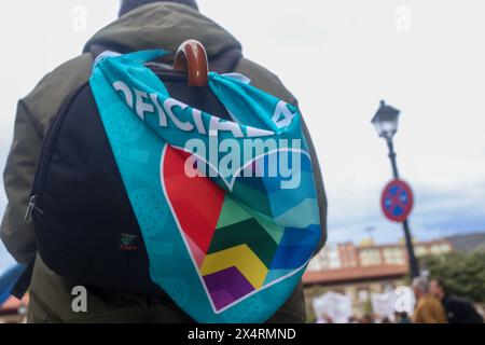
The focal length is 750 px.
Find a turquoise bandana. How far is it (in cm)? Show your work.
Position in the image: (211, 189)
Edges: (132, 53), (280, 305)
Size in pixels = √((280 - 132)² + (305 - 53)²) = 292 px
Actual size ≈ 46.5 cm
Depth = focal length · actual size / size in pixels = 750 · 46.5 / 292 = 119.4 cm
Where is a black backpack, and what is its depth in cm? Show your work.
Position in the image: (98, 191)
Edges: (66, 277), (150, 64)
Size in pixels = √((150 - 66)² + (277 - 64)²) = 229 px
Actual size ≈ 35.8 cm
Depth = focal length · actual size / size in pixels = 750 · 35.8 / 229 = 117.2 cm
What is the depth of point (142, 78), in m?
1.205
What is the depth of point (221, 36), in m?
1.302
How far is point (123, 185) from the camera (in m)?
1.171
